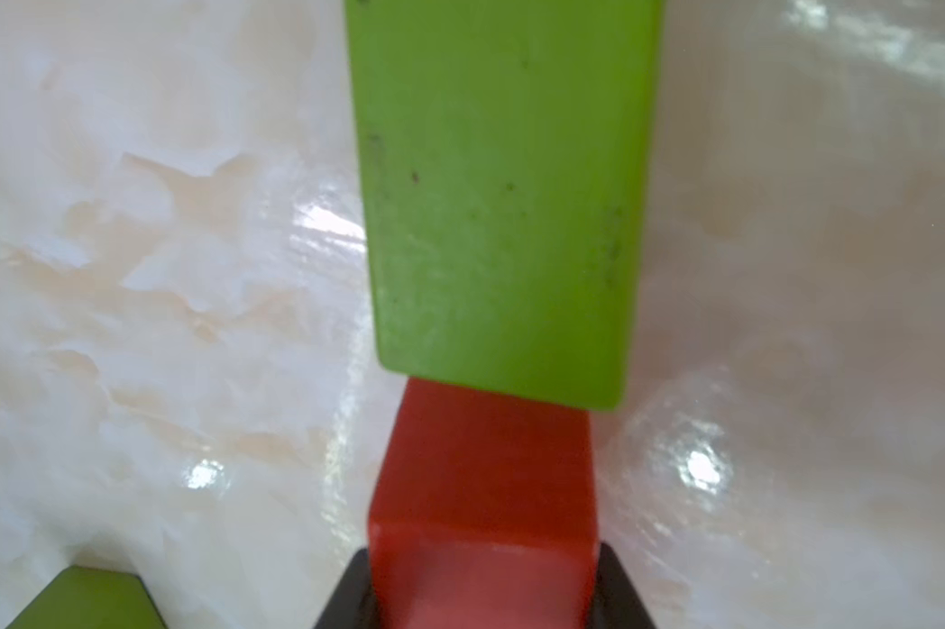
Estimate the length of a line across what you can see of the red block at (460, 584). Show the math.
True size ≈ 2.8 cm
Endpoints: (372, 571), (588, 605)
Size in pixels = √((588 − 372)² + (605 − 571)²) = 219 px
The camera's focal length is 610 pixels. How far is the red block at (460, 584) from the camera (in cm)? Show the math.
Depth = focal length × true size ÷ size in pixels = 610 × 2.8 ÷ 219 = 7.8 cm
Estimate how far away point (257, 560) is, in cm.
15.3
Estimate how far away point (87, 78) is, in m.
0.110
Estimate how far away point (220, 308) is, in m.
0.123
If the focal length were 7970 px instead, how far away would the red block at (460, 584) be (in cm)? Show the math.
Depth = focal length × true size ÷ size in pixels = 7970 × 2.8 ÷ 219 = 101.9 cm
